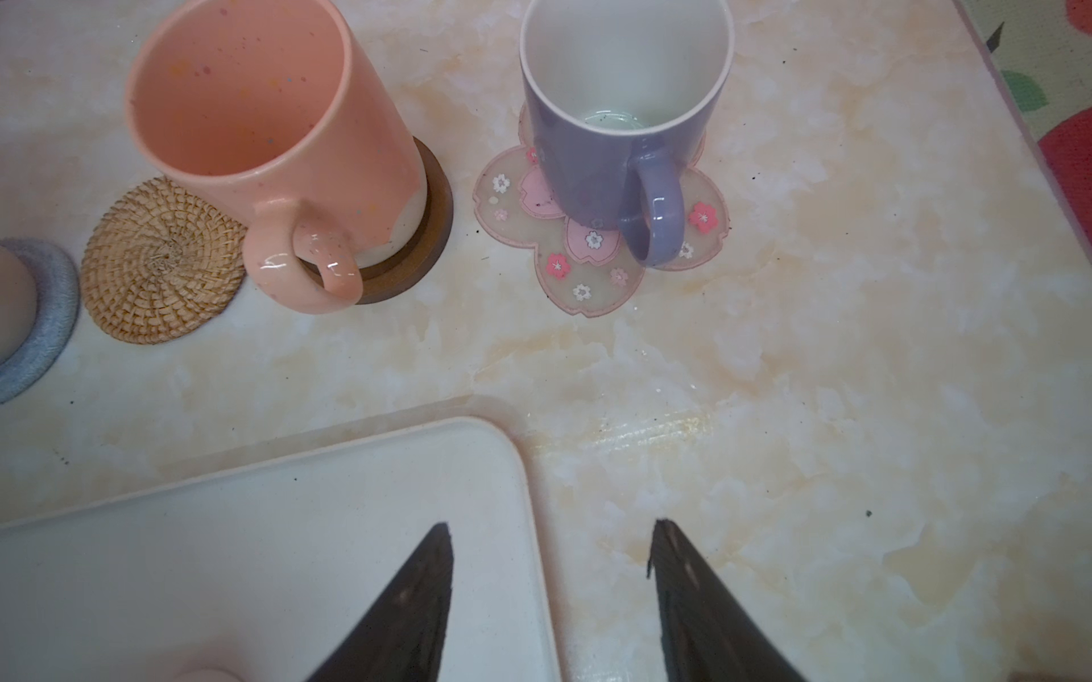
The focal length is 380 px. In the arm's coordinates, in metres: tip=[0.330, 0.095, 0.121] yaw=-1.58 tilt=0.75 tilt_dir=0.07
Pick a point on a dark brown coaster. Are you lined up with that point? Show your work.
Dark brown coaster: pixel (437, 206)
Spot straight below the gripper: (563, 497)
Offset right in the picture ≈ -0.077 m
Offset up in the picture ≈ 0.154 m
Picture right, in the arm's axes = (cos(yaw), sin(yaw)) = (cos(-1.58), sin(-1.58)) = (-0.009, -1.000)
Picture up, in the arm's axes = (-sin(yaw), cos(yaw)) = (1.000, -0.009)
Move = offset right * picture right + offset up * picture up = -0.077 * (-0.009, -1.000) + 0.154 * (1.000, -0.009) = (0.155, 0.076) m
New position = tip + move = (0.330, 0.095) + (0.155, 0.076) = (0.485, 0.171) m
Distance to move = sqrt(0.155^2 + 0.076^2) = 0.173 m
Lined up (within 0.02 m)? 0.173 >= 0.02, so no
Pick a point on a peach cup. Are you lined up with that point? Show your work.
Peach cup: pixel (266, 129)
Spot straight below the gripper: (563, 497)
Offset right in the picture ≈ -0.155 m
Offset up in the picture ≈ 0.171 m
Picture right, in the arm's axes = (cos(yaw), sin(yaw)) = (cos(-1.58), sin(-1.58)) = (-0.009, -1.000)
Picture up, in the arm's axes = (-sin(yaw), cos(yaw)) = (1.000, -0.009)
Move = offset right * picture right + offset up * picture up = -0.155 * (-0.009, -1.000) + 0.171 * (1.000, -0.009) = (0.172, 0.153) m
New position = tip + move = (0.330, 0.095) + (0.172, 0.153) = (0.502, 0.248) m
Distance to move = sqrt(0.172^2 + 0.153^2) = 0.230 m
Lined up (within 0.02 m)? 0.230 >= 0.02, so no
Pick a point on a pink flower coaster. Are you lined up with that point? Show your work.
Pink flower coaster: pixel (590, 277)
Spot straight below the gripper: (563, 497)
Offset right in the picture ≈ 0.016 m
Offset up in the picture ≈ 0.114 m
Picture right, in the arm's axes = (cos(yaw), sin(yaw)) = (cos(-1.58), sin(-1.58)) = (-0.009, -1.000)
Picture up, in the arm's axes = (-sin(yaw), cos(yaw)) = (1.000, -0.009)
Move = offset right * picture right + offset up * picture up = 0.016 * (-0.009, -1.000) + 0.114 * (1.000, -0.009) = (0.114, -0.017) m
New position = tip + move = (0.330, 0.095) + (0.114, -0.017) = (0.444, 0.078) m
Distance to move = sqrt(0.114^2 + (-0.017)^2) = 0.115 m
Lined up (within 0.02 m)? 0.115 >= 0.02, so no
